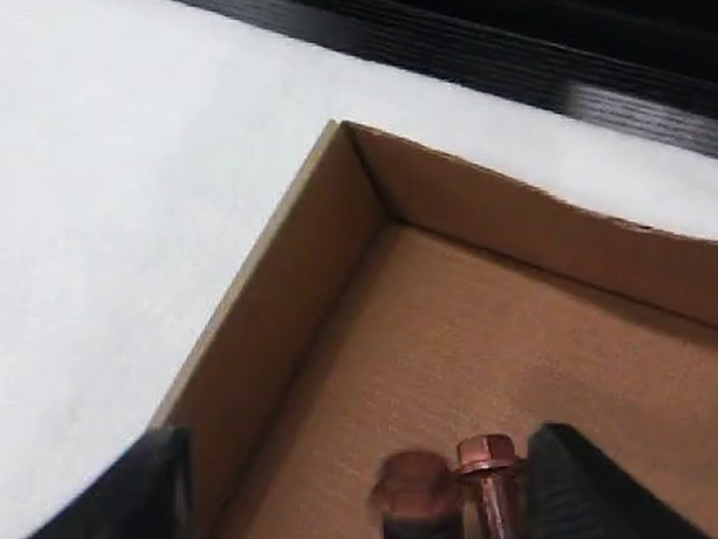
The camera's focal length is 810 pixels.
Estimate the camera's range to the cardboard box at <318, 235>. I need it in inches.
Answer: 8.8 in
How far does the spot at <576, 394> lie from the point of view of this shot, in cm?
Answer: 22.1 cm
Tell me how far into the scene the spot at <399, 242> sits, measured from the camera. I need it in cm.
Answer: 25.1 cm
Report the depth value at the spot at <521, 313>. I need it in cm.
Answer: 23.4 cm
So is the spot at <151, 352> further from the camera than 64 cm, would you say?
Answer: no
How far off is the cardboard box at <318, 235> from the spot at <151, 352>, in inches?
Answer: 2.9 in
